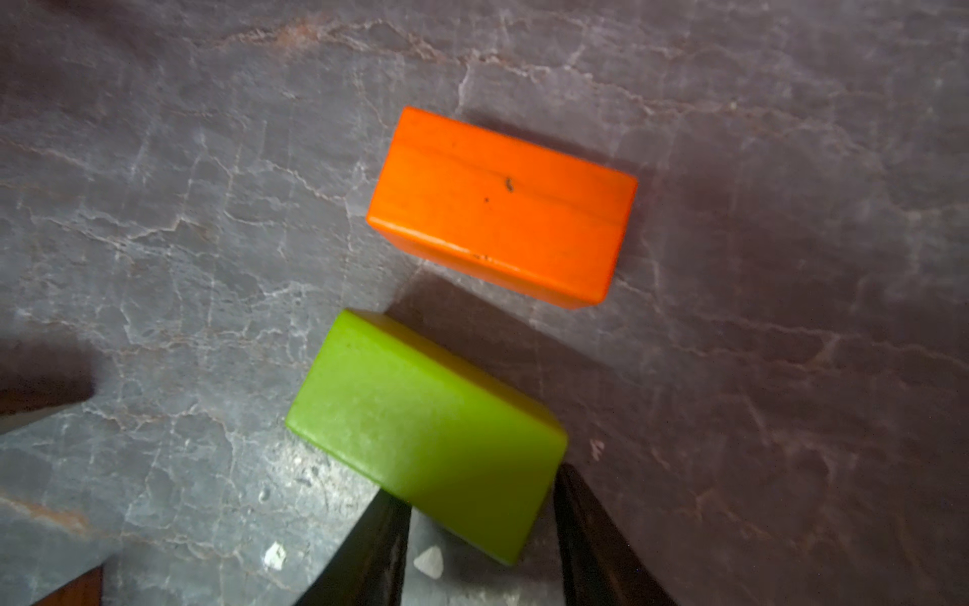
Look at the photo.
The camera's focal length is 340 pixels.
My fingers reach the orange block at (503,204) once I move 0.5 centimetres right, 7.0 centimetres up and 1.8 centimetres forward.
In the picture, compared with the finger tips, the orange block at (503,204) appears higher.
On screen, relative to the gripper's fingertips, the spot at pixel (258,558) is lower.
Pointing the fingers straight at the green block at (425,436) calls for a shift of 1.3 centimetres left and 2.7 centimetres up.
